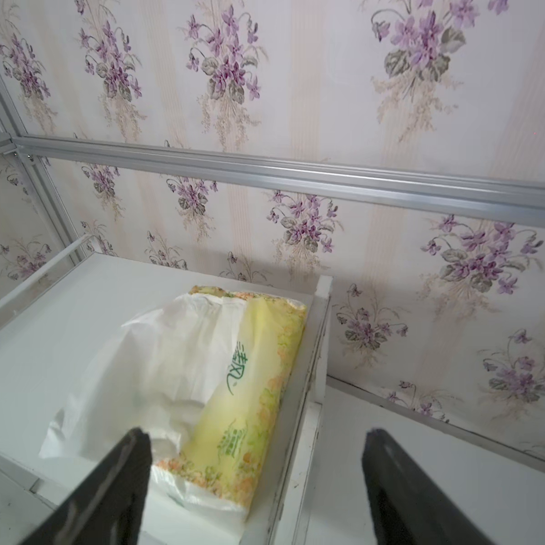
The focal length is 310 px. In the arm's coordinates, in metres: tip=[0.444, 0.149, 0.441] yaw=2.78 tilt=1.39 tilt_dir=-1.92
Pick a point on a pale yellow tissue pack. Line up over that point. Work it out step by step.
Pale yellow tissue pack: pixel (219, 462)
Spot straight below the gripper: (267, 530)
Offset right in the picture ≈ -0.021 m
Offset up in the picture ≈ 0.020 m
Picture right, in the arm's axes = (cos(yaw), sin(yaw)) = (cos(2.78), sin(2.78)) = (-0.935, 0.354)
Picture up, in the arm's axes = (-sin(yaw), cos(yaw)) = (-0.354, -0.935)
Move = offset right · picture right + offset up · picture up = -0.021 · (-0.935, 0.354) + 0.020 · (-0.354, -0.935) = (0.013, -0.026) m
New position = tip + move = (0.444, 0.149) + (0.013, -0.026) = (0.457, 0.123) m
Distance to move = √(0.013² + (-0.026)²) = 0.029 m
Lined up before the move (within 0.02 m)? 0.029 ≥ 0.02, so no
